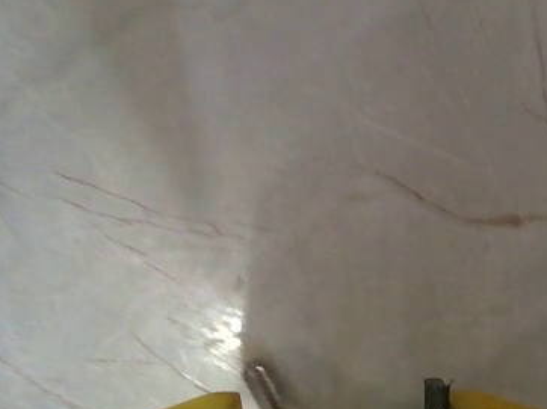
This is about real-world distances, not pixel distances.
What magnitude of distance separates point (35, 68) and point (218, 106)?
33 millimetres

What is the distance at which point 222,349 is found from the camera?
0.105 metres

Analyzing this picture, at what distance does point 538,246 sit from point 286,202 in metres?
0.039

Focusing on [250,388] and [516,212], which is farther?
[250,388]

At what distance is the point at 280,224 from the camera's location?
0.317ft

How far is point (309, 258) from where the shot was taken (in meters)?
0.096

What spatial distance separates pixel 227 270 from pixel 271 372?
1.9cm

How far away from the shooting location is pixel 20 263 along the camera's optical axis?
115 mm

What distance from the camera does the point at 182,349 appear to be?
4.25 inches

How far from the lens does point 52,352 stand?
117 mm

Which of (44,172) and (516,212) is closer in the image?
(516,212)

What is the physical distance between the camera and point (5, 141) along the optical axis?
4.30 inches

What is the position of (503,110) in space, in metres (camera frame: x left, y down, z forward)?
(-0.033, -0.013, 0.082)

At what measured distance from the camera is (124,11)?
0.096 metres

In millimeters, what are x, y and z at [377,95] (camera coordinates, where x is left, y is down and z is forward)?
(-15, -16, 87)

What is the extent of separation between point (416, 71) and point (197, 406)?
0.057 m

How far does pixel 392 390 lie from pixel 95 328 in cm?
5.5

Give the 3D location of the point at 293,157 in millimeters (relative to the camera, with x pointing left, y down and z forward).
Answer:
(-3, -7, 93)

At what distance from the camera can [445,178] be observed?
0.087 metres
